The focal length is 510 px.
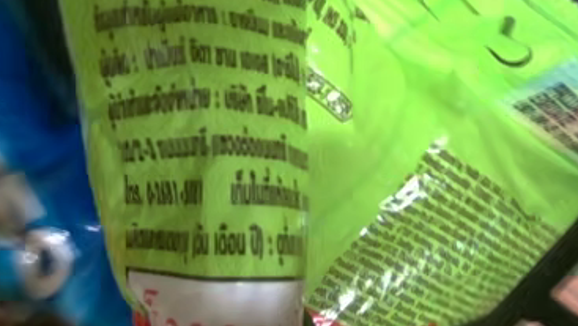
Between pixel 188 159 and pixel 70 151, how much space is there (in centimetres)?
6.5

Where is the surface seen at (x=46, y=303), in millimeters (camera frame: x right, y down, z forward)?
(-64, 37, 129)

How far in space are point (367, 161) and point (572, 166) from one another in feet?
0.191

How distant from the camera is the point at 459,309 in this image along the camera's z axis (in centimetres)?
15.1

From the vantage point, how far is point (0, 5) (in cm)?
11.2

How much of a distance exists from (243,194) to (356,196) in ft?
0.238

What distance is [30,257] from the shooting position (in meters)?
0.123

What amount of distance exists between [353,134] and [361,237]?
2.7 centimetres

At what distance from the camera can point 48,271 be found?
0.412 ft

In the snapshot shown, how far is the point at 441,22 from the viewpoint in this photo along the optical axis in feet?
0.428

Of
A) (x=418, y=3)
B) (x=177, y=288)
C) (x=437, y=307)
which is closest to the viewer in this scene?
(x=177, y=288)

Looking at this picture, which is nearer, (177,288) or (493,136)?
(177,288)

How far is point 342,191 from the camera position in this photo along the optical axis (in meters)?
0.137

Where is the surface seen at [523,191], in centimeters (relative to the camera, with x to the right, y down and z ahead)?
(6.4, 0.8, 15.0)

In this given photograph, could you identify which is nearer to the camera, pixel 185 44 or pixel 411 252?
pixel 185 44

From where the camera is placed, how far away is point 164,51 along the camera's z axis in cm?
7.4

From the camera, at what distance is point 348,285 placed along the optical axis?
13.6 cm

